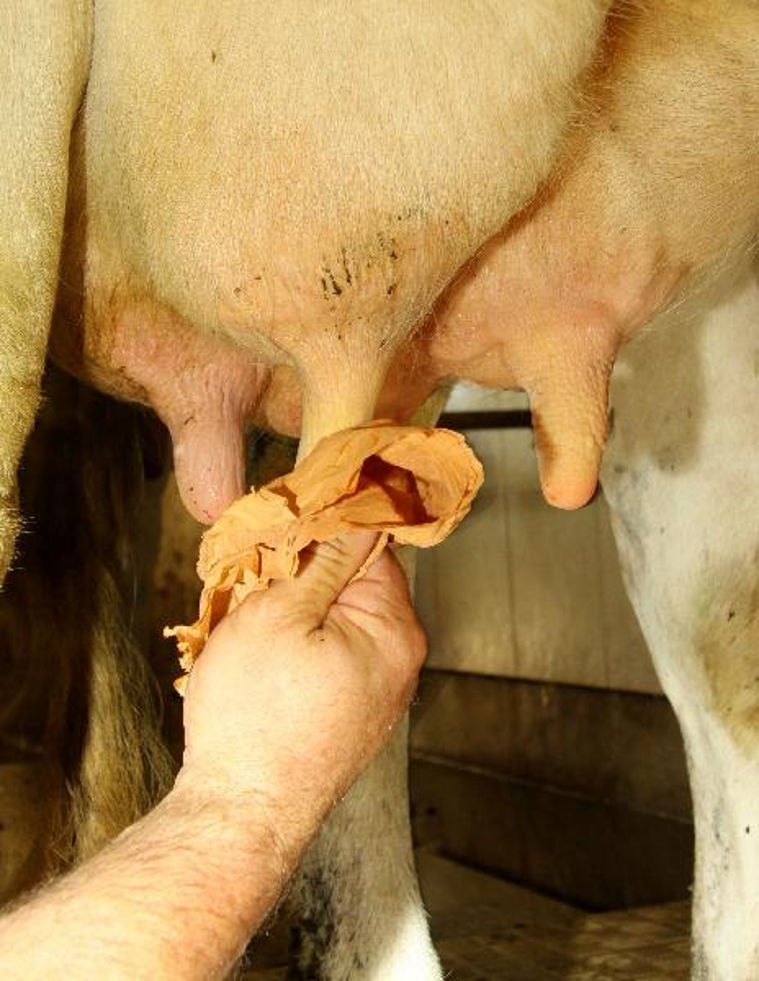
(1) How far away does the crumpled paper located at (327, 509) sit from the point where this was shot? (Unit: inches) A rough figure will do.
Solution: 37 in.
